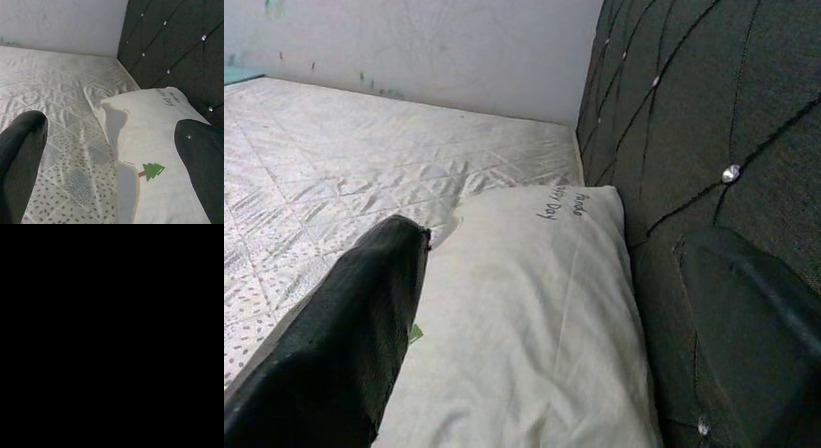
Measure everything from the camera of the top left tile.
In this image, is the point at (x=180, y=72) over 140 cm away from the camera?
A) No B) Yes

A

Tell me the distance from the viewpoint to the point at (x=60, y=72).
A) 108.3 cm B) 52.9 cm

A

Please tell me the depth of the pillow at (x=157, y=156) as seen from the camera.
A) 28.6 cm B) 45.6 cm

B

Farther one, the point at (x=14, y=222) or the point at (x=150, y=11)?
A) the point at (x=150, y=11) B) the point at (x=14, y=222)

A

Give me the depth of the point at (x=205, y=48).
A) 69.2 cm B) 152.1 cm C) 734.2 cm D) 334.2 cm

A

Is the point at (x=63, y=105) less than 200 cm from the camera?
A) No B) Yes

B

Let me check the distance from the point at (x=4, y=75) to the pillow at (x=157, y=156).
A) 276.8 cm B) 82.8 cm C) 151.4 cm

B

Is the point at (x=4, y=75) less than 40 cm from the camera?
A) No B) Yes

A

